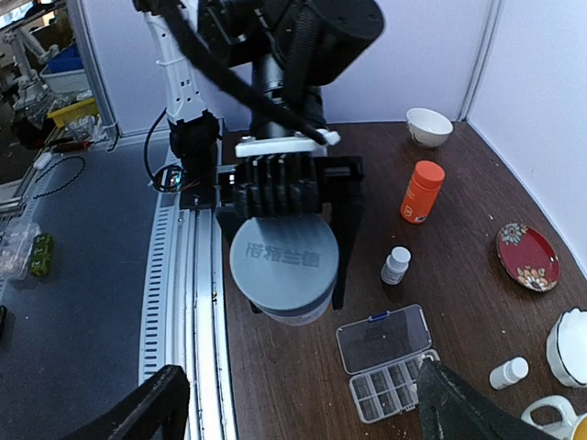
Prompt: Quick one: depth of the spot at pixel <120, 77>? Use cm.
Response: The depth at the spot at pixel <120, 77> is 61.1 cm.

Prompt: The spot at pixel <390, 203>: less than 30 cm from camera? Write 1 for yes and 0 for no.
Response: 0

Prompt: Give the depth of the spot at pixel <487, 309> relative to the camera. Use cm.
Response: The estimated depth of the spot at pixel <487, 309> from the camera is 42.3 cm.

Prompt: dist the spot at pixel <390, 203> to the spot at pixel <52, 104>? Use cm.
Response: Going straight from the spot at pixel <390, 203> to the spot at pixel <52, 104> covers 102.1 cm.

